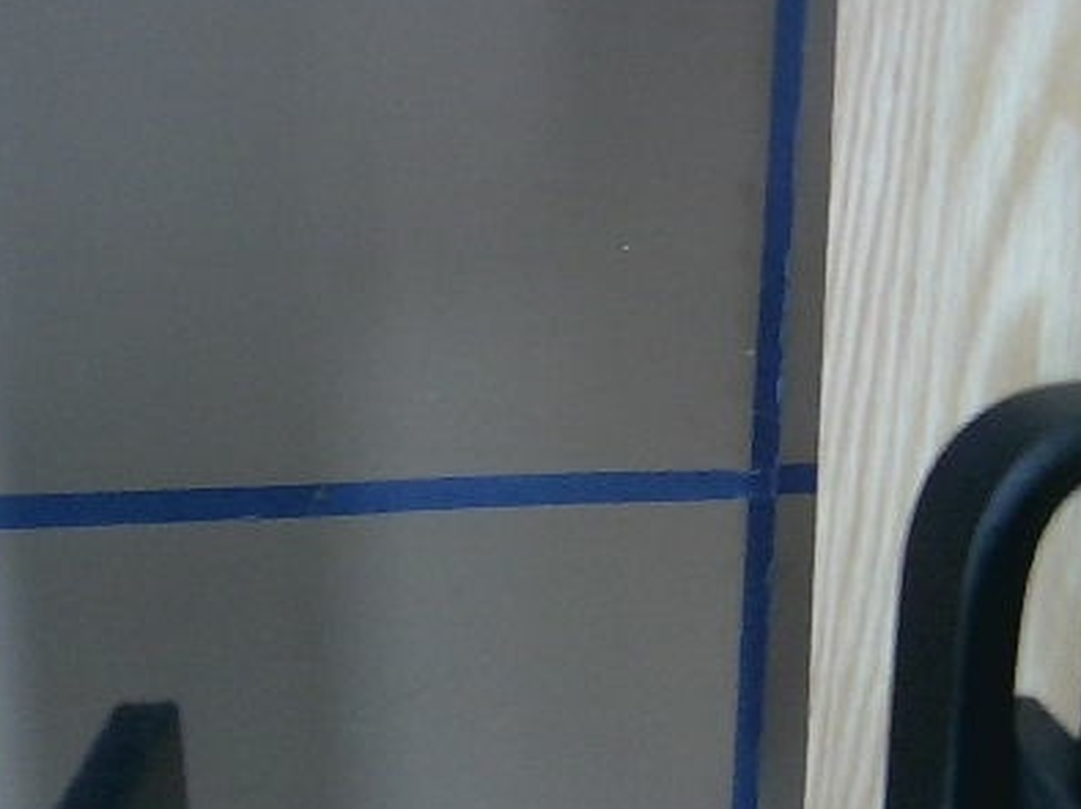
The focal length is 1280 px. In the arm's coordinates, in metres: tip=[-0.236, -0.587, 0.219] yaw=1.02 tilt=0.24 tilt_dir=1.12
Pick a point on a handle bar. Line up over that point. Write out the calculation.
Handle bar: at (961, 700)
Where the gripper would land: (347, 421)
Offset right in the picture ≈ 0.031 m
Offset up in the picture ≈ 0.015 m (measured parallel to the ground, though from here the point appears below the landing spot)
Picture right, in the arm's axes = (cos(yaw), sin(yaw)) = (cos(1.02), sin(1.02)) = (0.523, 0.852)
Picture up, in the arm's axes = (-sin(yaw), cos(yaw)) = (-0.852, 0.523)
Move = offset right * picture right + offset up * picture up = 0.031 * (0.523, 0.852) + 0.015 * (-0.852, 0.523) = (0.003, 0.034) m
Goal = tip + move = (-0.236, -0.587) + (0.003, 0.034) = (-0.233, -0.553) m
Distance to move = sqrt(0.003^2 + 0.034^2) = 0.034 m
Lined up to begin with (within 0.02 m)? 0.034 >= 0.02, so no
